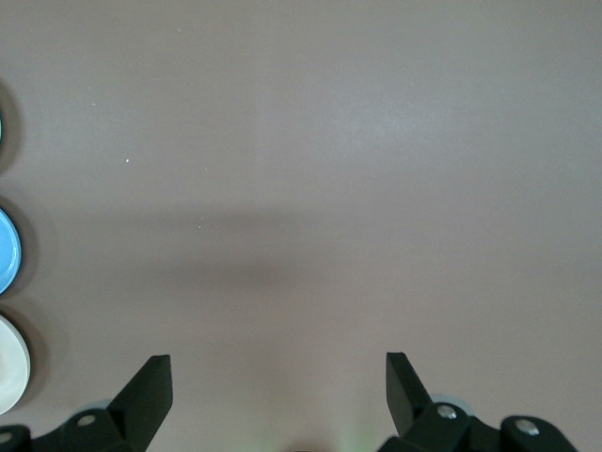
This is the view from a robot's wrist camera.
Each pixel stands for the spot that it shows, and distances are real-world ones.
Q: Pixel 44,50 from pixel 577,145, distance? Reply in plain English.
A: Around 84.5cm, point to point.
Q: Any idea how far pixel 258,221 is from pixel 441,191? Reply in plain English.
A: It's about 30.1cm.
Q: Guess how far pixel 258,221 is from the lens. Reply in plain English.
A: Looks like 60.4cm.
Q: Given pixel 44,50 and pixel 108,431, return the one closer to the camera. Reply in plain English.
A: Pixel 108,431 is the nearer one.
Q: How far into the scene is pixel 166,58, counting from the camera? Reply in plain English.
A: Approximately 56.1cm.
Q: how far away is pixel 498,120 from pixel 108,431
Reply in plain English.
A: Around 62.1cm, point to point.
